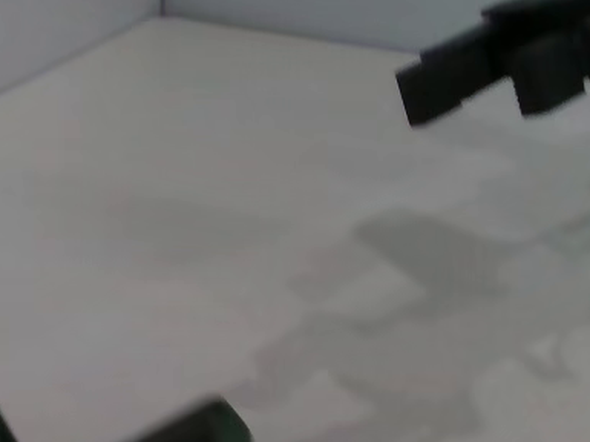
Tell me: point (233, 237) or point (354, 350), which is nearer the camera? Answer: point (354, 350)
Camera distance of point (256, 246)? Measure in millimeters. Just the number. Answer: 450
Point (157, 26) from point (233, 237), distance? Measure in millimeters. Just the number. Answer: 373
